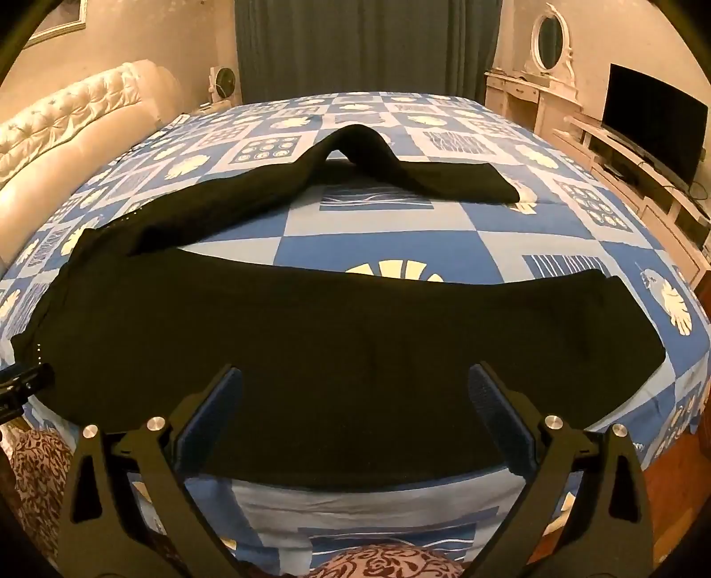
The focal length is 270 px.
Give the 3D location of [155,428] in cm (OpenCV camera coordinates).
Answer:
(-6.4, 4.4, 6.2)

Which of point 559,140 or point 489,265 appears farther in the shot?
point 559,140

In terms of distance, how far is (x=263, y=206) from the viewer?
0.356m

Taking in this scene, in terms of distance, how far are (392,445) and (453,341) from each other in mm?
93

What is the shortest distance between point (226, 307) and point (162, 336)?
0.073 metres

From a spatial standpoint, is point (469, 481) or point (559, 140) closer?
point (469, 481)

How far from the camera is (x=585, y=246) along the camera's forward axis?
0.950 ft

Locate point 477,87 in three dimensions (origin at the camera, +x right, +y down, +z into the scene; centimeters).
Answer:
(130.8, -217.5, 214.6)

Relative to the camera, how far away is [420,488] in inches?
5.43

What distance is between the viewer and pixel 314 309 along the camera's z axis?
0.230 m

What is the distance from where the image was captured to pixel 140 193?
48.1cm

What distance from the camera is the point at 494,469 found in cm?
13.8

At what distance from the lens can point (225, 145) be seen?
2.074ft

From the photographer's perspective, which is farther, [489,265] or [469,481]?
[489,265]

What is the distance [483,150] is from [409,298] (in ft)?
1.616

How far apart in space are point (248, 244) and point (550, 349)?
0.336m

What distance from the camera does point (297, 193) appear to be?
0.381m
